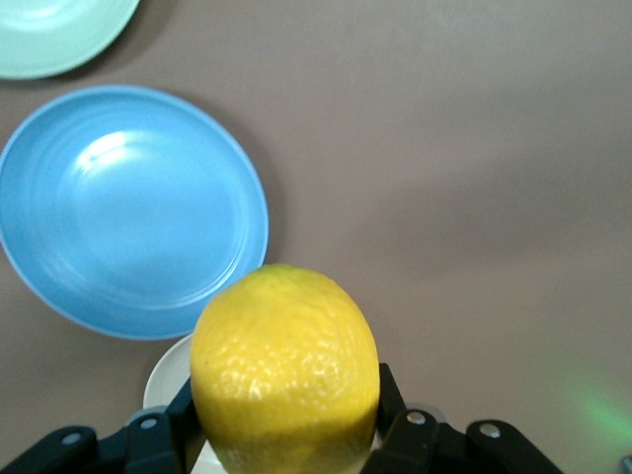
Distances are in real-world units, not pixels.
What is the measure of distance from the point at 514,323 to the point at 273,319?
33.3 centimetres

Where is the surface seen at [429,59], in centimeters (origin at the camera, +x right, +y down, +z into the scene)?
(8.4, -13.7, 29.0)

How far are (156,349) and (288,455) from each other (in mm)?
292

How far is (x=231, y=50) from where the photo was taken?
284 mm

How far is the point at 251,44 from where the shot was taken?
283 mm

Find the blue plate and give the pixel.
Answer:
(132, 209)

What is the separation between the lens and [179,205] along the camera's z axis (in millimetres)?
319

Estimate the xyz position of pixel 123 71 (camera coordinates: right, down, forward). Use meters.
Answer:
(-0.147, -0.126, 0.287)

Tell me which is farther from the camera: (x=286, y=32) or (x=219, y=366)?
(x=286, y=32)

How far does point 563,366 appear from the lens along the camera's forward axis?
15.42 inches

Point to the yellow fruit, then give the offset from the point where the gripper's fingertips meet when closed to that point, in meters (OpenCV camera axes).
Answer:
(284, 368), offset (0.001, -0.022, -0.054)

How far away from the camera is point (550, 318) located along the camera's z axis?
373 mm

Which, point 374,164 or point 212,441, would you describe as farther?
point 374,164

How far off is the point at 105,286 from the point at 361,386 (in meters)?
0.29

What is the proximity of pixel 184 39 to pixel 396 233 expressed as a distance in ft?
0.74

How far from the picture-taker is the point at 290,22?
27.9 cm

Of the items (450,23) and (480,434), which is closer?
(480,434)

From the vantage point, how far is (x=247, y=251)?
320 millimetres

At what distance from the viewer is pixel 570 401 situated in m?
0.41
